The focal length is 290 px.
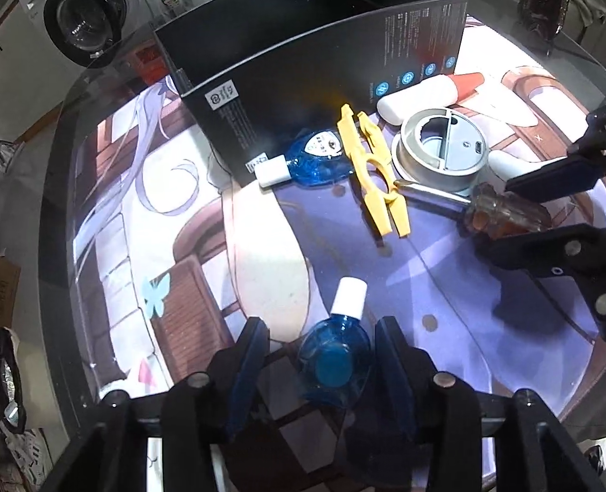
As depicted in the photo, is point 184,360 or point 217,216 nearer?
point 184,360

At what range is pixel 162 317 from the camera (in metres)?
0.15

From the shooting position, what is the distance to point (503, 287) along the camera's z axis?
0.393ft

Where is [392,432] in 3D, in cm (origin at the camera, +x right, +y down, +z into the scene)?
(3.9, 8.4, 10.8)

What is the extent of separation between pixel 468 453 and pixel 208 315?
13.1 cm

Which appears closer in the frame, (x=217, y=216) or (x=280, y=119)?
(x=280, y=119)

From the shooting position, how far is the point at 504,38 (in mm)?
186

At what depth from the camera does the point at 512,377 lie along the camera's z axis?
104 millimetres

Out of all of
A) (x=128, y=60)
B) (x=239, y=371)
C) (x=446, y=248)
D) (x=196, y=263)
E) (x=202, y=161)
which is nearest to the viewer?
(x=239, y=371)

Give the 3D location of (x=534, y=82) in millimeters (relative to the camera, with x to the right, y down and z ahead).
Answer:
(195, -143, 161)

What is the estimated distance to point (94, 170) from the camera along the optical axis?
8.24 inches

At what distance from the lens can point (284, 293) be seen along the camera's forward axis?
140 millimetres

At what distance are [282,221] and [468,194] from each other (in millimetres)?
101

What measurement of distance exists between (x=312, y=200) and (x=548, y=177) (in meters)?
0.12

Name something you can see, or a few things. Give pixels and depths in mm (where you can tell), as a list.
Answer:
- small blue bottle (337, 355): 106 mm
- grey round lid (443, 149): 136 mm
- round glass table (53, 227)
- black open box (324, 42): 108 mm
- printed mat (191, 236): 162 mm
- red cap (466, 84): 149 mm

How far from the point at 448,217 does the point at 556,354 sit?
0.10 m

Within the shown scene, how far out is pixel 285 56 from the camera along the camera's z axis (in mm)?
106

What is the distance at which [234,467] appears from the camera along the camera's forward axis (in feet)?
0.37
